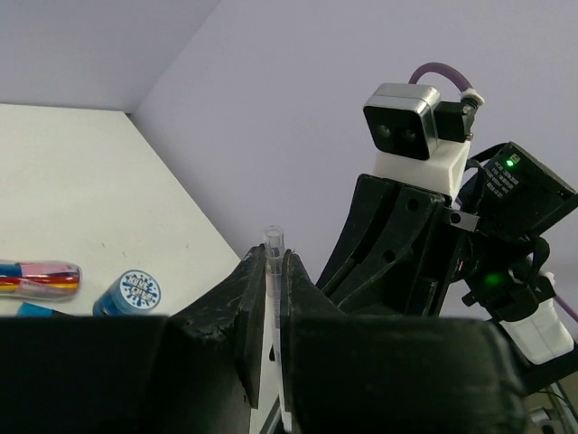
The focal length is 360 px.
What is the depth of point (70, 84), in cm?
67.1
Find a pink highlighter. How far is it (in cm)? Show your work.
Position in the image: (51, 279)
Edge pixels: (40, 261), (40, 298)
Apparent size = 298 − 261 = 37 px
Actual size ≈ 4.5 cm
Distance from the camera = focal length × actual size ÷ apparent size = 360 × 4.5 ÷ 37 = 43.8 cm
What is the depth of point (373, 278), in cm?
19.6
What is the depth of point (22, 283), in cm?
40.9
